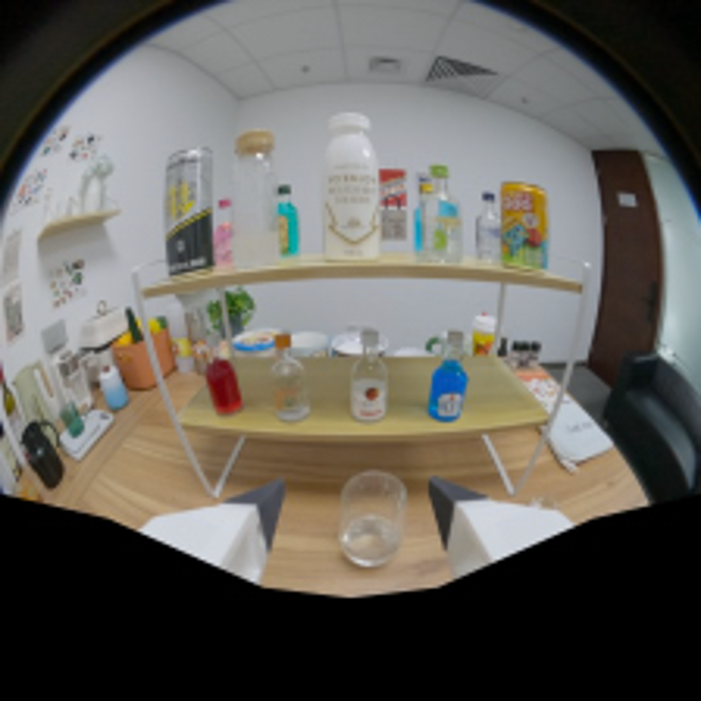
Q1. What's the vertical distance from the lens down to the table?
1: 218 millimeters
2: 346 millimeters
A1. 2

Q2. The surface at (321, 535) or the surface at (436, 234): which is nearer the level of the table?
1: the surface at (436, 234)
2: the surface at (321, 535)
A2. 2

